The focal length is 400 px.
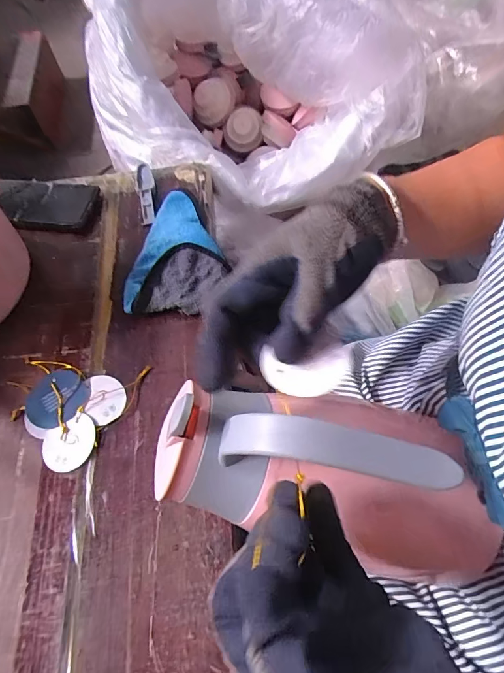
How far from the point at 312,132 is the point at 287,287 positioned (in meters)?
0.461

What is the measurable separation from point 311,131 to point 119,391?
1.595ft

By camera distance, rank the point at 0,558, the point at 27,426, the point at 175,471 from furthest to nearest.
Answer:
the point at 27,426 > the point at 0,558 > the point at 175,471

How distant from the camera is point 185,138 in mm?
570

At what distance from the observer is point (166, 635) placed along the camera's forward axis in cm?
29.8

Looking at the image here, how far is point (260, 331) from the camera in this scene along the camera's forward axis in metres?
0.268

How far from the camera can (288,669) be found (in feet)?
0.476

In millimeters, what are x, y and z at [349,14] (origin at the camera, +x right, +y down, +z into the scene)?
(125, -412, 510)

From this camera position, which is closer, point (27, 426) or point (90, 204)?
point (27, 426)

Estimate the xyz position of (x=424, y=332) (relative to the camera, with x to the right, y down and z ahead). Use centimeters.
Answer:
(19.2, -0.5, 44.4)

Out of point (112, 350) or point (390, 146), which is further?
point (390, 146)

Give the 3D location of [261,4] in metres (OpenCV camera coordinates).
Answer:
(0.014, -0.477, 0.572)

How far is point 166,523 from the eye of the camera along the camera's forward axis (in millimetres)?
337

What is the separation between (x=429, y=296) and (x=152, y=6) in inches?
27.15

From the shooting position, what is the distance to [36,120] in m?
1.526

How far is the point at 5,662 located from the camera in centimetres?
29.8

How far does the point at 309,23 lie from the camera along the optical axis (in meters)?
0.538

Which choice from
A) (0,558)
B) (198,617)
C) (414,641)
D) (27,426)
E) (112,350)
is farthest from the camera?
(112,350)

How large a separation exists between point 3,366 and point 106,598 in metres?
0.250

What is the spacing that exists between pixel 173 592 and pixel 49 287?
1.137ft

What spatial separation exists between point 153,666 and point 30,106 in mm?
1816

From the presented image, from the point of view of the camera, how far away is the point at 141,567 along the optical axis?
322 mm
